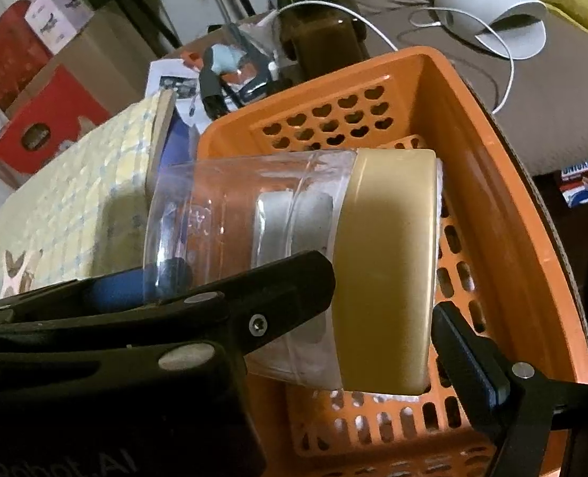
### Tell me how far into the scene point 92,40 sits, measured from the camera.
About 54.2 cm.

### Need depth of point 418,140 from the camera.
About 29.2 cm.

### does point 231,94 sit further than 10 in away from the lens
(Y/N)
Y.

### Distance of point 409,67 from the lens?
About 24.9 cm.

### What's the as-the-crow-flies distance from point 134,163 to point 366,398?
About 28.2 cm.

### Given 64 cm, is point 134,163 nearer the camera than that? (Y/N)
Y.

